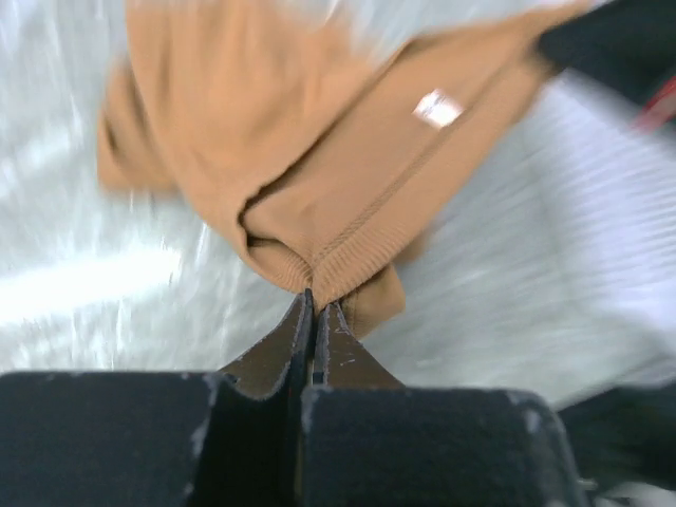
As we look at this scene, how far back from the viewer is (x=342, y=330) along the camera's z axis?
10.7 centimetres

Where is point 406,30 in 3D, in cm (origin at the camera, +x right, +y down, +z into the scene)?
(6.4, -20.8, 37.7)

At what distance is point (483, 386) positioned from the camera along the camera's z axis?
0.34 meters

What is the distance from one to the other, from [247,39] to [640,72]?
0.25 meters

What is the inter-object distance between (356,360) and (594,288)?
0.38 meters

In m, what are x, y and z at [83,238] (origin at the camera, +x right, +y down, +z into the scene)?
(-0.178, -0.013, 0.289)

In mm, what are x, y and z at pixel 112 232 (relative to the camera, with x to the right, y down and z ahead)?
(-160, -17, 294)

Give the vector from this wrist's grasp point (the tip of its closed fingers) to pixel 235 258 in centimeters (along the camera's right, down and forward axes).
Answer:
(-7.1, -1.6, 16.3)

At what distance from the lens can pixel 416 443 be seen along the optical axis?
0.03 meters

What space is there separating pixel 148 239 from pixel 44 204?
7.3 centimetres

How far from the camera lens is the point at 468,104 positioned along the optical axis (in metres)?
0.21

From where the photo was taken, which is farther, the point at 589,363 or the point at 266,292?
the point at 589,363

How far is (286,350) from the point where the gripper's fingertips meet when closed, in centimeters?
5.7

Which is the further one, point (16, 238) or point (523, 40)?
point (16, 238)

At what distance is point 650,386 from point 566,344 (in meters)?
0.09

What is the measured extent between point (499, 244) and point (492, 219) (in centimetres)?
2.3

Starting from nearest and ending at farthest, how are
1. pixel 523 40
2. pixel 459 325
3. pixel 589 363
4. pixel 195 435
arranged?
pixel 195 435 → pixel 523 40 → pixel 459 325 → pixel 589 363

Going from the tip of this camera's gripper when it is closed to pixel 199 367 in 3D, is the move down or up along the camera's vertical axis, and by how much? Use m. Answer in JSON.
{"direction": "down", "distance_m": 0.062}

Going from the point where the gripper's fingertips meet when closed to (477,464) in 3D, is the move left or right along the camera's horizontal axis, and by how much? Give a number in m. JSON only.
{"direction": "right", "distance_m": 0.016}

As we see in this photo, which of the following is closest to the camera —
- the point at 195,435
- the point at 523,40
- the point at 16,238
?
the point at 195,435

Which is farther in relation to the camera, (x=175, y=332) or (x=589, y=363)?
(x=589, y=363)

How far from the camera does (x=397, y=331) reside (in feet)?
1.09

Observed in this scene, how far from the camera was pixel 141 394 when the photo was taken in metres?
0.03

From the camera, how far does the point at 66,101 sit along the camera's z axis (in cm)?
29.8

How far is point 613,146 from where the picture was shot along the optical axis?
411 millimetres

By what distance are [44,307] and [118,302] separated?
4.6cm

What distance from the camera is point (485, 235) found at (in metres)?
0.36
